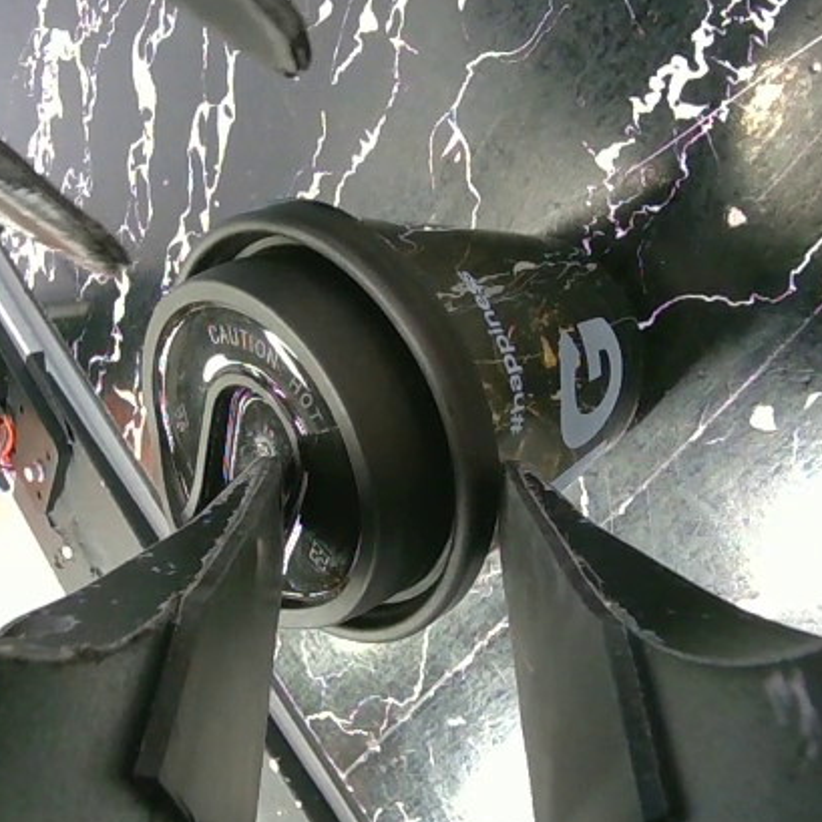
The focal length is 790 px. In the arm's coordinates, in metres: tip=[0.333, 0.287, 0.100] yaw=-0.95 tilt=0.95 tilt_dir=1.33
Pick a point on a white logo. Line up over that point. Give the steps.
White logo: at (581, 425)
Spot straight below the gripper: (394, 476)
Error right in the image: about 0.013 m
Error up in the image: about 0.003 m
Image right, in the arm's axes = (cos(yaw), sin(yaw)) = (cos(-0.95), sin(-0.95)) = (0.582, -0.813)
Image up, in the arm's axes = (-sin(yaw), cos(yaw)) = (0.813, 0.582)
Move = error right * image right + error up * image up = 0.013 * (0.582, -0.813) + 0.003 * (0.813, 0.582) = (0.010, -0.009) m
New position = tip + move = (0.333, 0.287) + (0.010, -0.009) = (0.343, 0.278) m
Length of the move = sqrt(0.010^2 + (-0.009)^2) = 0.013 m
Lined up already (within 0.02 m)? 0.013 < 0.02, so yes
